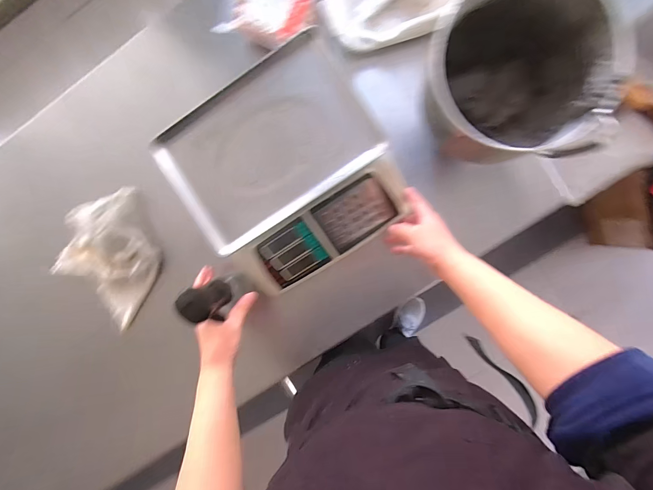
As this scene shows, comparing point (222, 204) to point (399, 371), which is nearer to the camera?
point (399, 371)

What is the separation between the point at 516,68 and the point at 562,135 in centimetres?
15.5

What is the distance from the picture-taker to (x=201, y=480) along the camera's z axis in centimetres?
41.3

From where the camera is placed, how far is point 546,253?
1.40 metres

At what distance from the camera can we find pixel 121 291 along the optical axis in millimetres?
670

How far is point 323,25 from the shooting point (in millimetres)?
581

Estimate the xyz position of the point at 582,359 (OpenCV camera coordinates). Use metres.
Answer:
(0.262, 0.117, 0.323)

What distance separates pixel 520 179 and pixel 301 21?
1.814ft

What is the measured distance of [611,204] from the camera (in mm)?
1193

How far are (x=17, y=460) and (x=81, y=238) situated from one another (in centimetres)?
68.6

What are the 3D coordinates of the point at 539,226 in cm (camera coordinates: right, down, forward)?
(91.5, -7.7, 135.8)

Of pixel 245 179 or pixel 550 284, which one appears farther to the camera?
pixel 550 284

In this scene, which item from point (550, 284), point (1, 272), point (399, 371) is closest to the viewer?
point (399, 371)

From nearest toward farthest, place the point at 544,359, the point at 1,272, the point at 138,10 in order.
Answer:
the point at 544,359 → the point at 1,272 → the point at 138,10

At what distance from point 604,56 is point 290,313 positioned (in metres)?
0.66

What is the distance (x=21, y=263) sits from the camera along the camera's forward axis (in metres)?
0.79

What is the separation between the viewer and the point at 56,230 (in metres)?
0.83

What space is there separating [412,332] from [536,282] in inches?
24.38

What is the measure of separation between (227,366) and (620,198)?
1.43 m

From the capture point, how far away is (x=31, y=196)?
30.40 inches

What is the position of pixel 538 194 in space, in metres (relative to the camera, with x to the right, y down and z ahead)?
(0.445, -0.107, 0.665)

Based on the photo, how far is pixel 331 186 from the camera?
530mm

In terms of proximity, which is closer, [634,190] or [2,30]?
[634,190]
